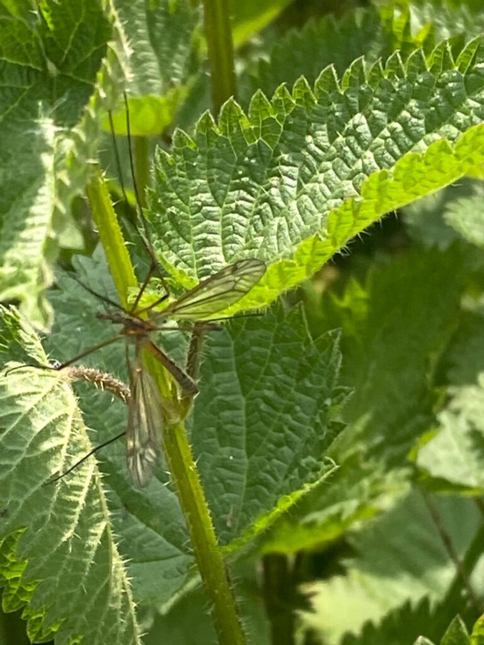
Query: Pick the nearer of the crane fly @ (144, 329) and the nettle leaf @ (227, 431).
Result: The crane fly.
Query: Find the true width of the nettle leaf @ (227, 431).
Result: 1.4 in.
